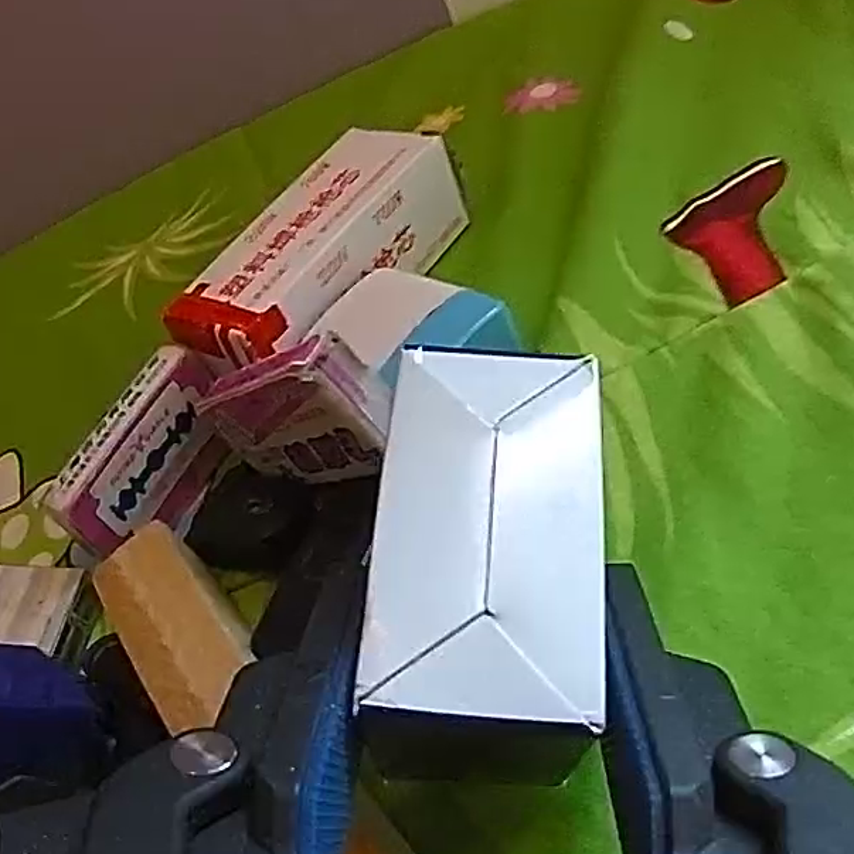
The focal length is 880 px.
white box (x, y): 492,555
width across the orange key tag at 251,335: Can't see any orange key tag
